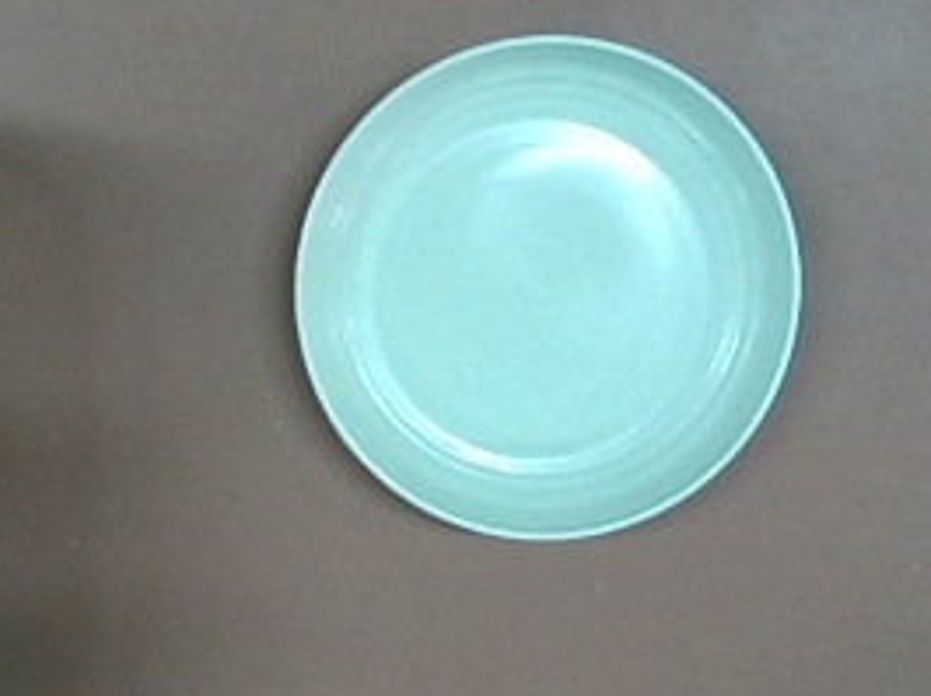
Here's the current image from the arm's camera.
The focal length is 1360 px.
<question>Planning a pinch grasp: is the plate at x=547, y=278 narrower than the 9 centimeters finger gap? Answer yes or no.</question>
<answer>No.</answer>
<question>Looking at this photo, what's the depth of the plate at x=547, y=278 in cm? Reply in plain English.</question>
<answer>About 54.7 centimeters.</answer>
